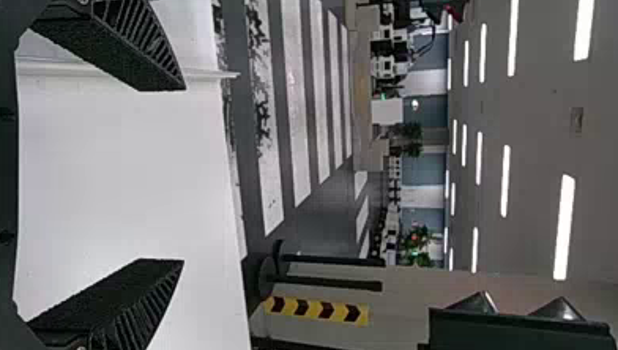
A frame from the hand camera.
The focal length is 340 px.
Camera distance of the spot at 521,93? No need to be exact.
about 17 ft
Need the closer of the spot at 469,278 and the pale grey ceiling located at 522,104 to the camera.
the spot at 469,278
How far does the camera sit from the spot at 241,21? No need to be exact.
about 7 ft
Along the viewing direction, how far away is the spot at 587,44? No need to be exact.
about 11 ft
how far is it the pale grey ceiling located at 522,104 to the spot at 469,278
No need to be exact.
about 11 ft
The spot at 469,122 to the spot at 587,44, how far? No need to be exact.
about 21 ft
